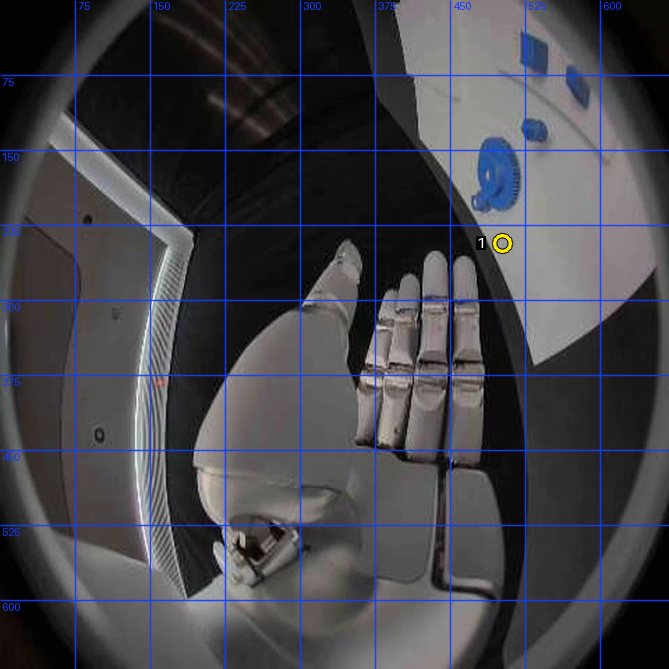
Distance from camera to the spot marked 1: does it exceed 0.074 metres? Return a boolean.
true

